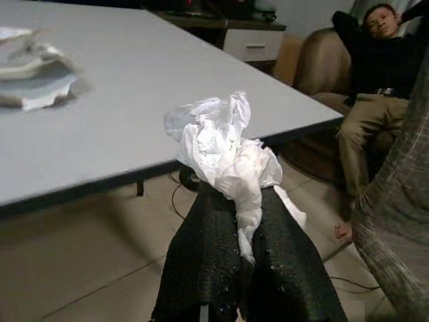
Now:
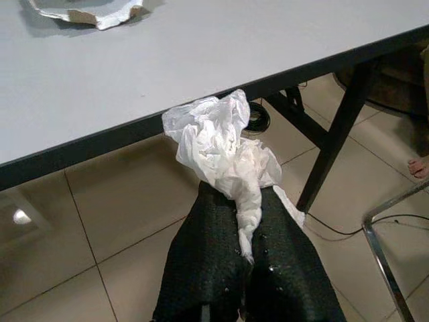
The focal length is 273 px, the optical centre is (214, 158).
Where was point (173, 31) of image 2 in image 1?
[91, 117]
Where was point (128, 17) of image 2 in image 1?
[54, 102]
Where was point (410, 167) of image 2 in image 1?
[336, 231]
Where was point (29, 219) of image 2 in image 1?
out of view
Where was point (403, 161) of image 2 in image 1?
[330, 226]
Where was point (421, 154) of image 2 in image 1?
[344, 220]
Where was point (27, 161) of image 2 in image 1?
out of view
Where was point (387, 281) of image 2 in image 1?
out of view
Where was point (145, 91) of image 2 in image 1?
[47, 169]
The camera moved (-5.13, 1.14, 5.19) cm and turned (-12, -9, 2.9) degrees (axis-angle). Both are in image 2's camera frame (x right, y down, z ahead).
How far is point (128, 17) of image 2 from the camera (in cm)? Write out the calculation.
Match in image 1: (54, 102)
Lens distortion: small
With the camera's turn undone = (54, 102) rotated by (12, 9, -2.9) degrees = (96, 53)
Disparity in y = 53 - 17 = 36 px
Pixels from centre = 53 - 158 = -105 px
Depth = (focal length * move down - pixels from centre * move ahead) / disparity = (273 * 1.14 - (-105) * 5.19) / 36 = (311.22 - (-544.95)) / 36 = 856.17 / 36 = 23.8 cm
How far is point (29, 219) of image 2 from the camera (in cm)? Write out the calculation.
Match in image 1: out of view, so can't triangulate
Depth ~ 85.9 cm
